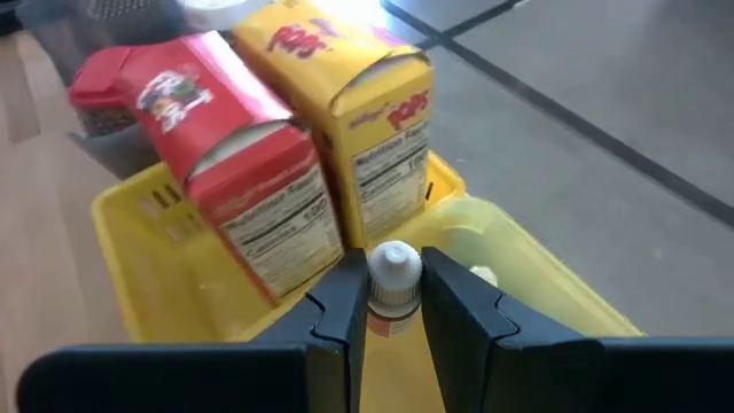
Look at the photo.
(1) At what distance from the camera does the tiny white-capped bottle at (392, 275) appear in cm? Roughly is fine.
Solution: 9
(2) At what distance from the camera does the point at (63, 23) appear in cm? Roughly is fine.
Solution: 29
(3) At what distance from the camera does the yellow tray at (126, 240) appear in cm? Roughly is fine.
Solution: 18
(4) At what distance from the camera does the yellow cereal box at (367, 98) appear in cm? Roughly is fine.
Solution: 11
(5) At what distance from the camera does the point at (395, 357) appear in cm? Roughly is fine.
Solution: 18
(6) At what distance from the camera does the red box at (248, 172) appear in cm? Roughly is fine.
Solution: 10
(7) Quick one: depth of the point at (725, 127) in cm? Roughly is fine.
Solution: 133
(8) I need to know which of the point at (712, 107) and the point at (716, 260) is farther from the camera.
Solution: point at (712, 107)
